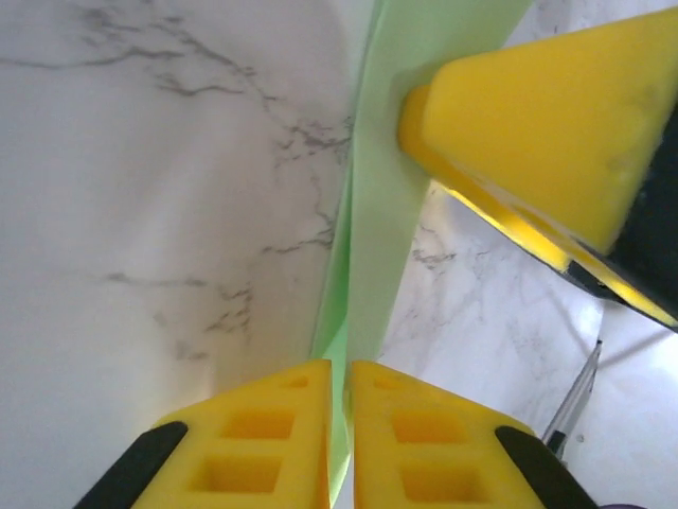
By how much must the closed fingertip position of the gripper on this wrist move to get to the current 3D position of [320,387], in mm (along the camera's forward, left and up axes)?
(-19, 4, 5)

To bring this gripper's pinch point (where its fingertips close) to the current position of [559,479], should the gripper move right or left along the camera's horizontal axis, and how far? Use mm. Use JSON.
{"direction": "right", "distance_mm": 27}

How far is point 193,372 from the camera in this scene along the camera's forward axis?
7.3cm

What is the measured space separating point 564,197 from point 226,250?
0.183 feet

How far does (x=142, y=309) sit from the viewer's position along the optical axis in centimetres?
6.4

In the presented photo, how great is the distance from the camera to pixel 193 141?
6.4cm

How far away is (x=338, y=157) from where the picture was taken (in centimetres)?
9.0

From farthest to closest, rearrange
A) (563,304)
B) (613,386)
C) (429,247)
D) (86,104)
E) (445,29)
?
(613,386)
(563,304)
(429,247)
(445,29)
(86,104)

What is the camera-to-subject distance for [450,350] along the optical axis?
0.529 ft

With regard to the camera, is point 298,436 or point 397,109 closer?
point 298,436

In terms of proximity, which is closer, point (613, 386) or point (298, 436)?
point (298, 436)

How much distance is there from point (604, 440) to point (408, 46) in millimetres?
703

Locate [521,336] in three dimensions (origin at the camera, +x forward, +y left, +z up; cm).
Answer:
(23.8, -10.6, -4.8)

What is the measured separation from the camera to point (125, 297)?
61 mm

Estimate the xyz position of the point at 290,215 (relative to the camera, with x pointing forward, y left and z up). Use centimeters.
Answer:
(8.3, 0.9, 0.7)

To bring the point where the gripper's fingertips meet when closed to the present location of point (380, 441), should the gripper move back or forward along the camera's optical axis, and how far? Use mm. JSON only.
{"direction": "back", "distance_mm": 35}

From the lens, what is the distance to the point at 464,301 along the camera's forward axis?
0.161m

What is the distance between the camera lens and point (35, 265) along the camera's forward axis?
52 millimetres

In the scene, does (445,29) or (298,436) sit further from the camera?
(445,29)

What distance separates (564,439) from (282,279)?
0.457 m

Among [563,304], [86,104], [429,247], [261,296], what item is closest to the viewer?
[86,104]

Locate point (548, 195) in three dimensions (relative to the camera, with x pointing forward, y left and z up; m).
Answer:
(0.064, -0.033, 0.009)

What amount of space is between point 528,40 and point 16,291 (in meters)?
0.177

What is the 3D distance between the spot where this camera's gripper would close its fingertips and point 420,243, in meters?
0.050

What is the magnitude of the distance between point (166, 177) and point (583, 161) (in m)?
0.062

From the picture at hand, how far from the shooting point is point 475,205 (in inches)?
4.33

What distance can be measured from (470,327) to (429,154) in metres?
0.099
